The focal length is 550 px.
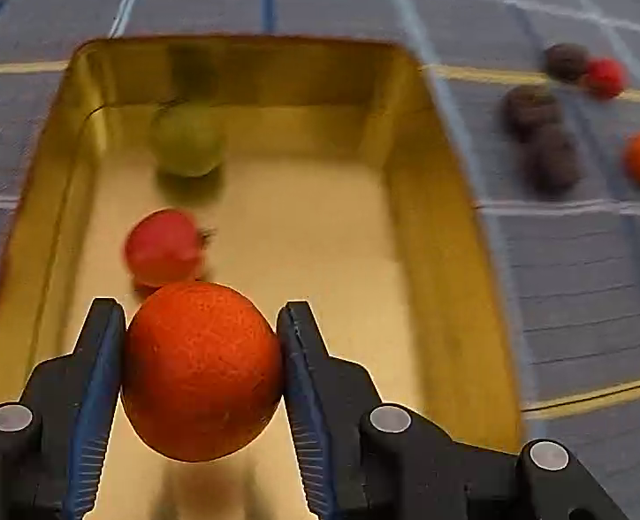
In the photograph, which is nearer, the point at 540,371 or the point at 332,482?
the point at 332,482

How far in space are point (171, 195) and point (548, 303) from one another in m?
0.192

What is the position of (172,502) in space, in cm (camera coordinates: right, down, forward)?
(-4.9, 9.1, 18.2)

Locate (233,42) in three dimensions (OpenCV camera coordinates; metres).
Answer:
(-0.040, -0.106, 0.250)

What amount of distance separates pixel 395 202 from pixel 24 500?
233 millimetres

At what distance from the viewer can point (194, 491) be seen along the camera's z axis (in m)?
0.186

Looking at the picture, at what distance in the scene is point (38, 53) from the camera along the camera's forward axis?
296 millimetres

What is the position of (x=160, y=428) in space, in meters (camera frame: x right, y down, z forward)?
(-0.031, 0.035, 0.104)

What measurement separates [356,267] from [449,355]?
59 millimetres

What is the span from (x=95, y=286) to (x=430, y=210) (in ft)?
0.511

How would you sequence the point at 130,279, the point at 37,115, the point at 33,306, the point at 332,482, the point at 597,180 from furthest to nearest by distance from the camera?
1. the point at 597,180
2. the point at 37,115
3. the point at 130,279
4. the point at 33,306
5. the point at 332,482

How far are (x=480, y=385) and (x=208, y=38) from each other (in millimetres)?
200

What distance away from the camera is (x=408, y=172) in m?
0.274

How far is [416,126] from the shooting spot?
26.3 cm

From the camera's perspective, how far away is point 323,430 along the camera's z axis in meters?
0.081

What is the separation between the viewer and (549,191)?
290 mm

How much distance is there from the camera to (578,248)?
272 millimetres

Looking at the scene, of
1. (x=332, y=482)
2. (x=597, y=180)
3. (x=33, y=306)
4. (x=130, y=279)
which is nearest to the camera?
(x=332, y=482)

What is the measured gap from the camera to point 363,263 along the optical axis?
0.250 m

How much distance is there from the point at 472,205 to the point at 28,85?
25.8cm

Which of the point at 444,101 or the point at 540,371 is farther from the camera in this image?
the point at 444,101

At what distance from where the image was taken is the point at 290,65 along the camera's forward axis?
26.6 cm
